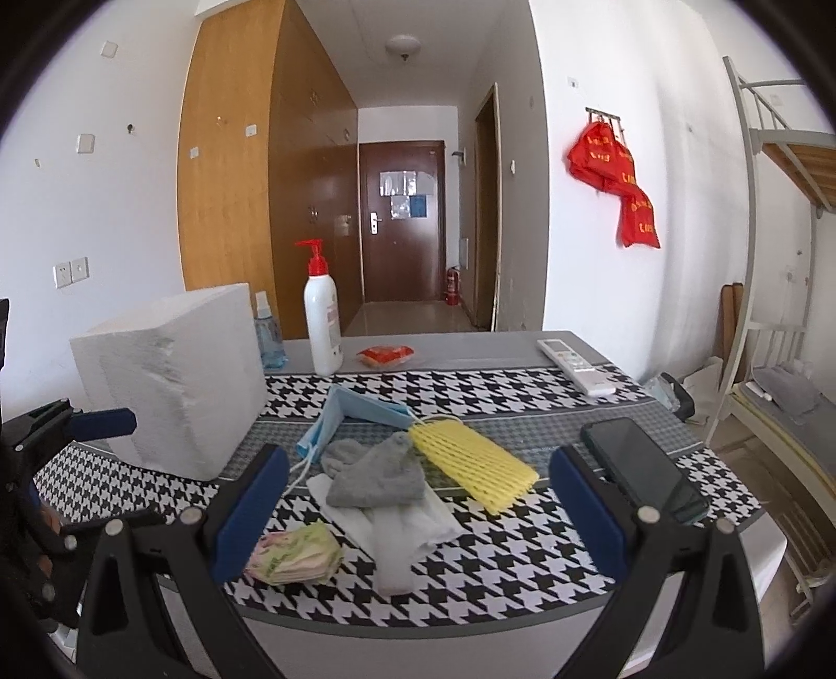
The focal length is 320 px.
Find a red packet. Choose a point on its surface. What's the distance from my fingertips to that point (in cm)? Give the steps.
Where the fingertips would meet: at (421, 444), depth ≈ 12.9 cm
Red packet: at (387, 355), depth ≈ 47.5 cm
Ahead = object depth − fingertip depth = 47.5 − 12.9 = 34.6 cm
Right of the fingertips ≈ -4.7 cm
Down from the fingertips ≈ -3.6 cm
Total distance = √(ahead² + right² + down²) = √(34.6² + (-4.7)² + (-3.6)²) = 35.1 cm
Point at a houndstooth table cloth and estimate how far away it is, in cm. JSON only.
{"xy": [471, 387], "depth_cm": 42.6}
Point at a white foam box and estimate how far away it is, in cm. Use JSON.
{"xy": [173, 376], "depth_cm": 20.7}
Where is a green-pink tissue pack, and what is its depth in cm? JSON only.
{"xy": [295, 554], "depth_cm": 16.3}
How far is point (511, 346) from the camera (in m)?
0.560
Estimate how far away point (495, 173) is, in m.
2.380
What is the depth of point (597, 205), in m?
1.172
